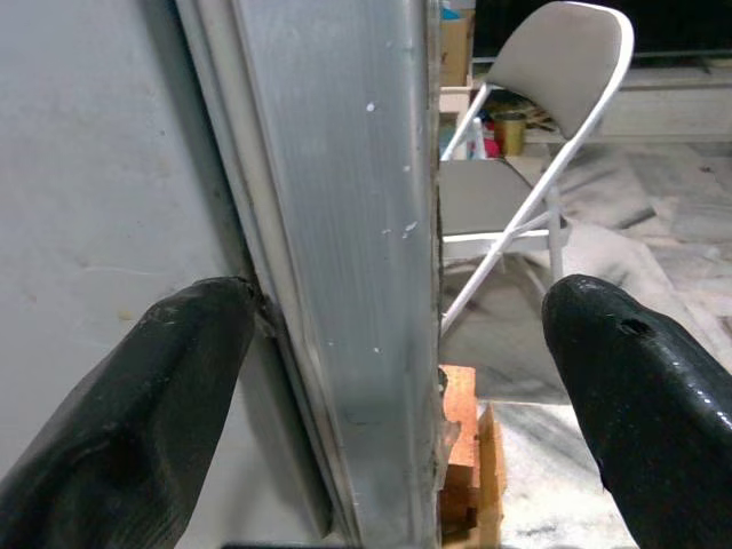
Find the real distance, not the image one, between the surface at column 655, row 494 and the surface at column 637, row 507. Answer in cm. Around 0.6 centimetres
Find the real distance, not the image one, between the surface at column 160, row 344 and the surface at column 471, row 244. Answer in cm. Around 79.7 centimetres
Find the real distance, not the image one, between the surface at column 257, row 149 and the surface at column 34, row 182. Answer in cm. Around 4.5 centimetres
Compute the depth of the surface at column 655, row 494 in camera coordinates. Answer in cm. Around 6.5 centimetres
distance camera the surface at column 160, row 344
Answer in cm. Around 6.8 centimetres
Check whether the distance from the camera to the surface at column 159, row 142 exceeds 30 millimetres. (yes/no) Yes
